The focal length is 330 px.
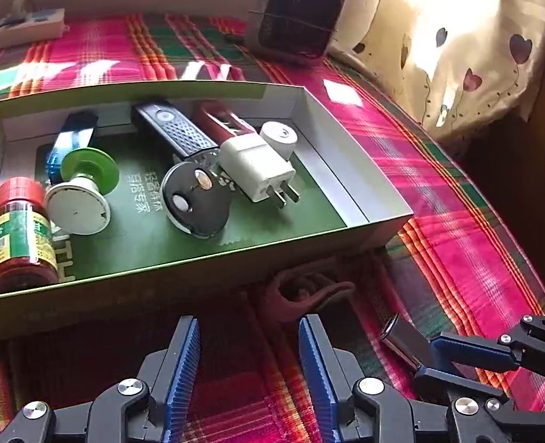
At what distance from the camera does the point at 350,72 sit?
488 mm

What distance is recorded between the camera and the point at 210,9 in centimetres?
47.0

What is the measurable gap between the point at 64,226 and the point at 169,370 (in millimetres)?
101

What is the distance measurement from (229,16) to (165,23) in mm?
140

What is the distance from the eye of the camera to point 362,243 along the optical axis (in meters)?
0.192

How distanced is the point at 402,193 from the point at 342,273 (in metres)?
0.129

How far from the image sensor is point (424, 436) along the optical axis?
0.203 feet

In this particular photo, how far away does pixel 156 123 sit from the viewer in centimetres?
18.8

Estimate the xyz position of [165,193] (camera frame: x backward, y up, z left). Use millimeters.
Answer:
(-150, 14, 51)

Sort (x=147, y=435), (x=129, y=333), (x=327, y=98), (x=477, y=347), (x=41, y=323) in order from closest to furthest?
(x=147, y=435)
(x=41, y=323)
(x=129, y=333)
(x=477, y=347)
(x=327, y=98)

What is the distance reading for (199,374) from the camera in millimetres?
126

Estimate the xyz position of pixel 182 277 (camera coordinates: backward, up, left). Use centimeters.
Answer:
(-12.4, -2.2, 3.5)

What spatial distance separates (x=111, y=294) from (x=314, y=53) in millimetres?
404

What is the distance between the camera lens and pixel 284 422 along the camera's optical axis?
123mm

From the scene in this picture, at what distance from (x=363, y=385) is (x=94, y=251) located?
0.134 m

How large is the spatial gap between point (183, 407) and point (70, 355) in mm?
66

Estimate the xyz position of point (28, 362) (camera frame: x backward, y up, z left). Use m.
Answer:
(-0.099, -0.058, 0.102)

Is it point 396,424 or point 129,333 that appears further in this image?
point 129,333

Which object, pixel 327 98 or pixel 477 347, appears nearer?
pixel 477 347

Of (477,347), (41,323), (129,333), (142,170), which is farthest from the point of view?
(142,170)

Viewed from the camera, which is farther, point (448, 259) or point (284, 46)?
point (284, 46)

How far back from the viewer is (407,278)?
0.208 metres

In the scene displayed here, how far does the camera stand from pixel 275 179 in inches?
7.72
